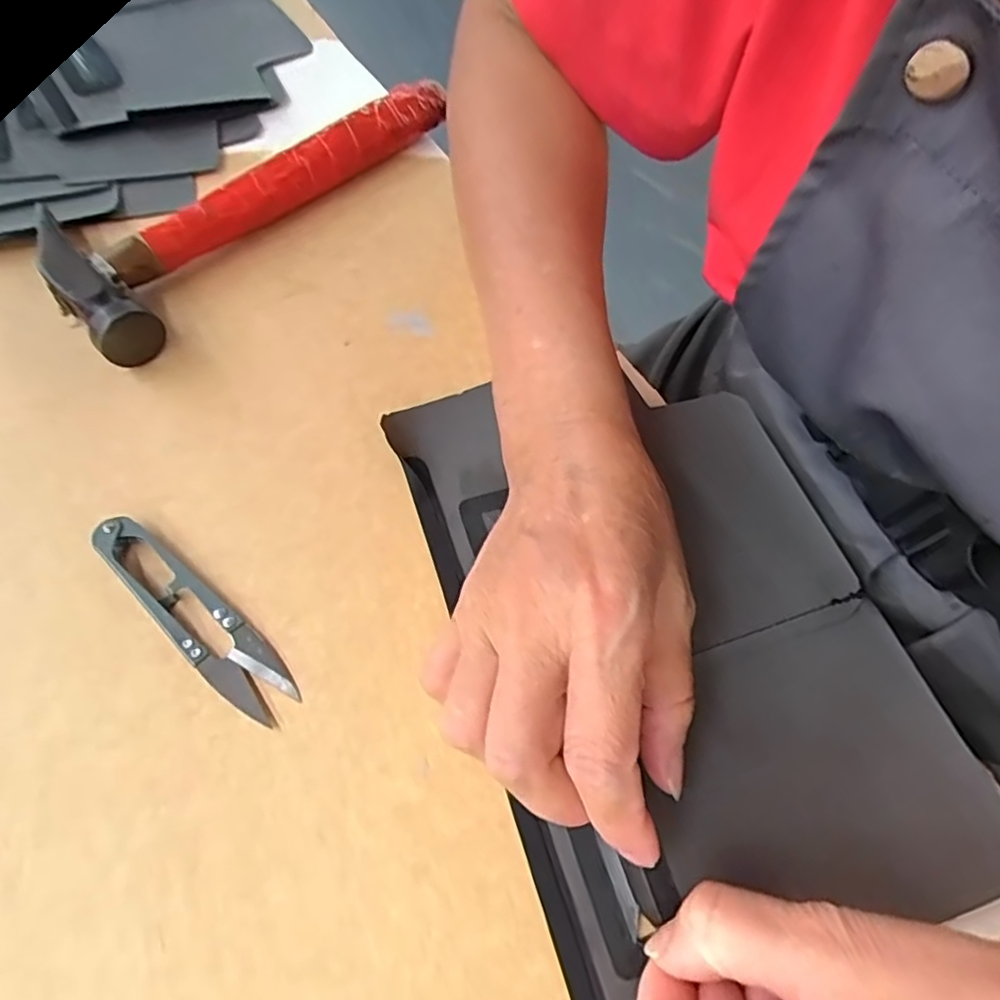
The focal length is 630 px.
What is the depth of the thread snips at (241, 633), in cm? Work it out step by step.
Edge pixels: (114, 517), (298, 702)
Actual size across the line of sight ≈ 9.9 cm
Size in pixels = √((298 - 114)² + (702 - 517)²) = 261 px
Distance from the camera = focal length × actual size / size in pixels = 630 × 9.9 / 261 = 23.9 cm
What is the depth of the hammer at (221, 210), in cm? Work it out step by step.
Edge pixels: (36, 257), (444, 116)
Actual size across the line of sight ≈ 23.1 cm
Size in pixels = √((444 - 36)² + (257 - 116)²) = 432 px
Distance from the camera = focal length × actual size / size in pixels = 630 × 23.1 / 432 = 33.7 cm
